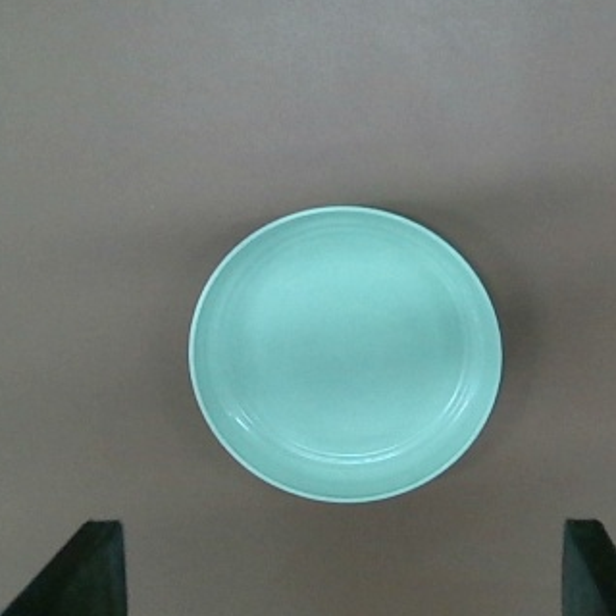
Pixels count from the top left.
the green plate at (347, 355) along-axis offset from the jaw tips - 33 cm
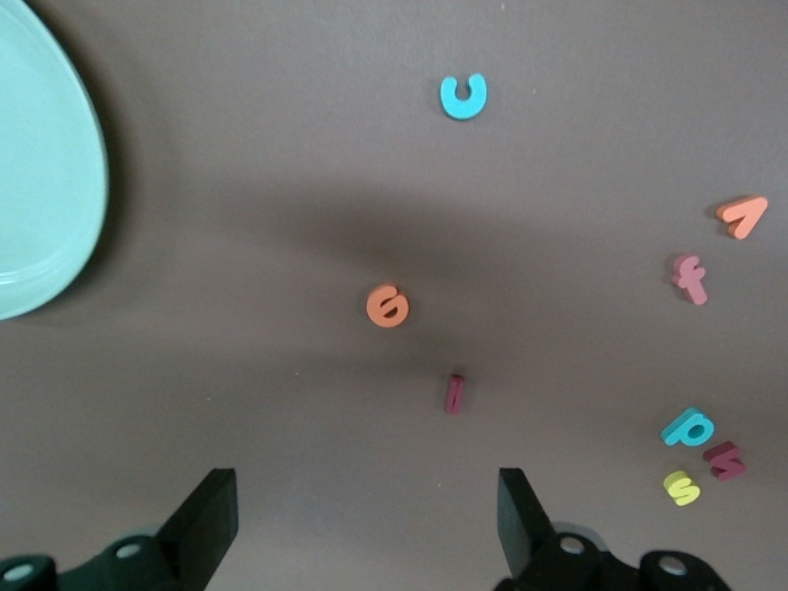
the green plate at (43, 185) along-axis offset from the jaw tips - 11 cm
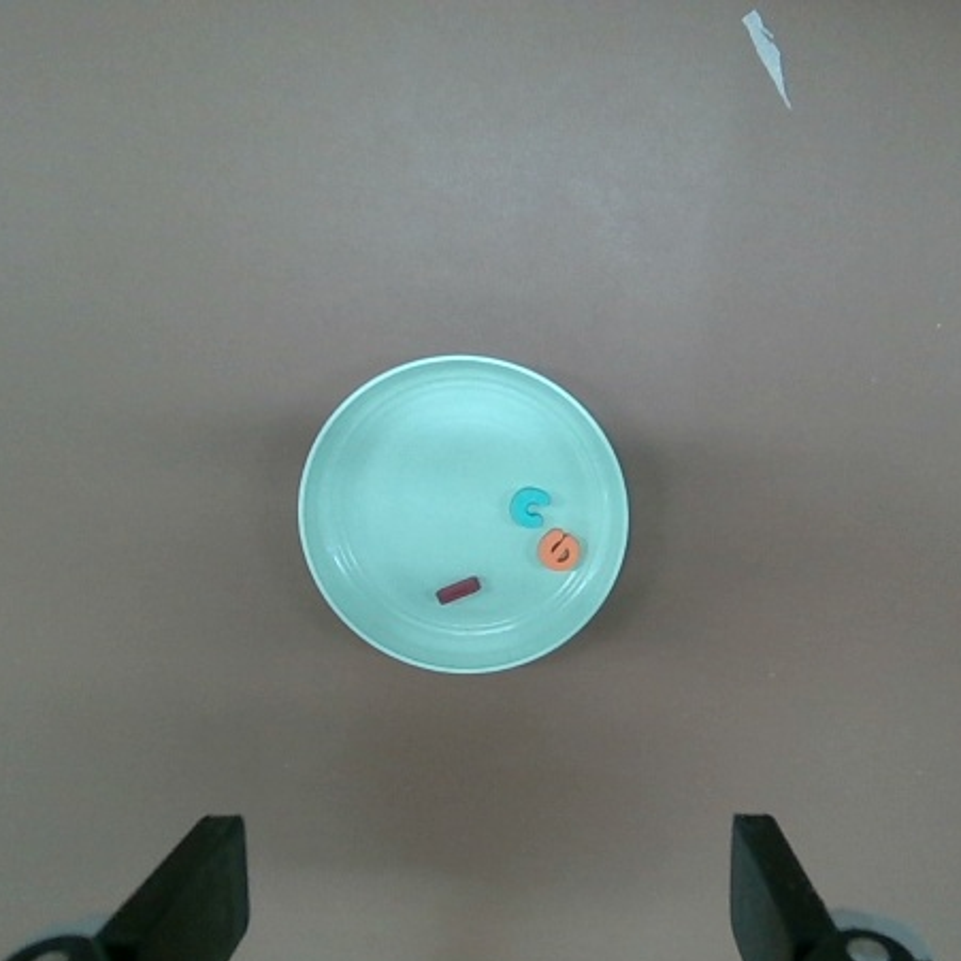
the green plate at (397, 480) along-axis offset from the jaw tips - 35 cm
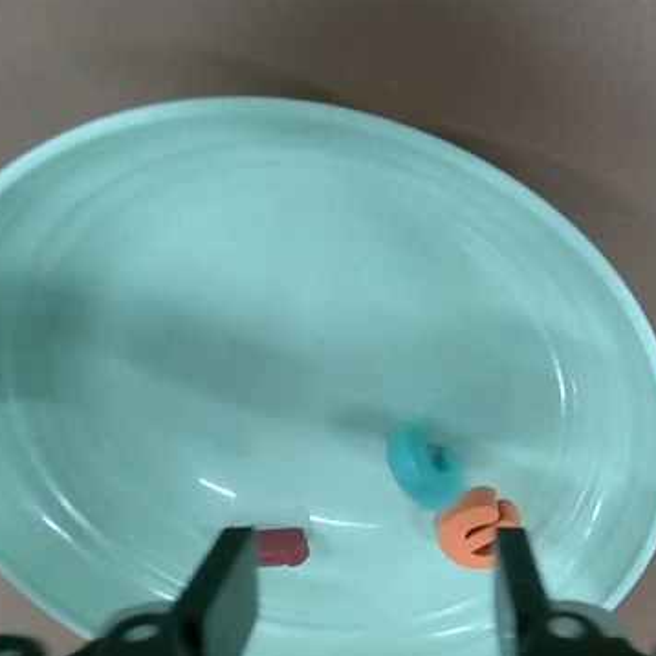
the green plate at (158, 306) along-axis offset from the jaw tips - 3 cm
